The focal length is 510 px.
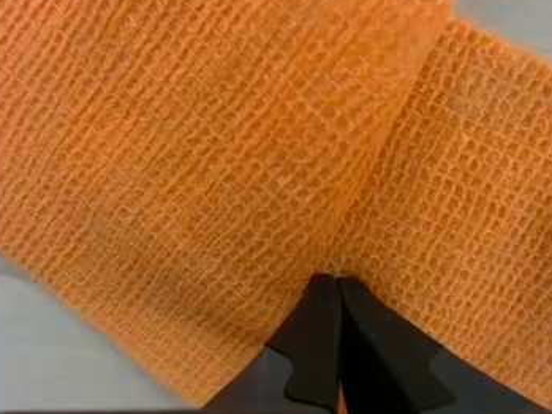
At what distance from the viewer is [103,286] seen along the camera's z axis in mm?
105

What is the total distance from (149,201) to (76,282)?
0.03m

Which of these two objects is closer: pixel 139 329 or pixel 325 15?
pixel 325 15

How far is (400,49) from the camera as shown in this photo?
85 millimetres

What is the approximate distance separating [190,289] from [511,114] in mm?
67

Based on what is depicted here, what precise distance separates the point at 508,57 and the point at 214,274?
6.5 centimetres

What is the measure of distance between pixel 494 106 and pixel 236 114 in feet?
0.14

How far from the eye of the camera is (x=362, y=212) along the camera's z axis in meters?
0.09

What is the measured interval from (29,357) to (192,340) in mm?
46

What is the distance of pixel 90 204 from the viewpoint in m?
0.10

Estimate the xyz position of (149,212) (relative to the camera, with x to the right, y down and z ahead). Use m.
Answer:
(-0.024, 0.001, 0.098)

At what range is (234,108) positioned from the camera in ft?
0.30

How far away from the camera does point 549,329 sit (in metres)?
0.09

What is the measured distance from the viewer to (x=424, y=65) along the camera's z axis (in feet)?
0.28

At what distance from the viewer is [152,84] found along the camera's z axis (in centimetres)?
9.3

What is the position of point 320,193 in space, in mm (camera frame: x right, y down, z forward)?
(8, -2, 93)

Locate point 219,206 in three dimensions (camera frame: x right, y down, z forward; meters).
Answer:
(-0.010, 0.000, 0.096)

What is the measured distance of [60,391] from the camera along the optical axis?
12.6 centimetres

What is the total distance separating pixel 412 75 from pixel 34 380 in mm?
112

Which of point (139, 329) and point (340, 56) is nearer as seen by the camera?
point (340, 56)
